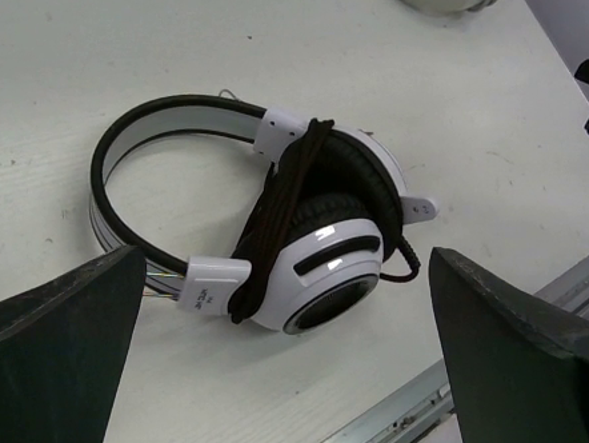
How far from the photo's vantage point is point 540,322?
8.9 centimetres

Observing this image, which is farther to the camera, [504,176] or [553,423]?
[504,176]

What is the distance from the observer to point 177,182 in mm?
375

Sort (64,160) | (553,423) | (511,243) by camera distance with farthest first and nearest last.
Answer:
(511,243)
(64,160)
(553,423)

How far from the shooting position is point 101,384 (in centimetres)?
12.6

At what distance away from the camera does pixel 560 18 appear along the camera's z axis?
727 millimetres

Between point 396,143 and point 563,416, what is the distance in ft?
1.411

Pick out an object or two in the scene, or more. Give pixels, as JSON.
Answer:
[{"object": "cable", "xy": [283, 206]}]

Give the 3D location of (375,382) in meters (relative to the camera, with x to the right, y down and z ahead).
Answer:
(0.060, 0.119, 0.391)

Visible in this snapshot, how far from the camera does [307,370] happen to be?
1.215 feet

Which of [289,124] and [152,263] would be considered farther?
[289,124]

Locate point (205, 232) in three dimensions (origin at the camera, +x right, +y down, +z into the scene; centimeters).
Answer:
(-6.2, 0.8, 37.2)

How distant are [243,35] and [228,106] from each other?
11.3 cm

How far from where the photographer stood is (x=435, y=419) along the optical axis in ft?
1.321

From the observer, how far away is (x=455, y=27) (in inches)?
23.41

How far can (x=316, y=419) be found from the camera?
1.186ft

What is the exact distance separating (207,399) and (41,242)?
5.55 inches

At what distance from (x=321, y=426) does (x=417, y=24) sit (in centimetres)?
42.7
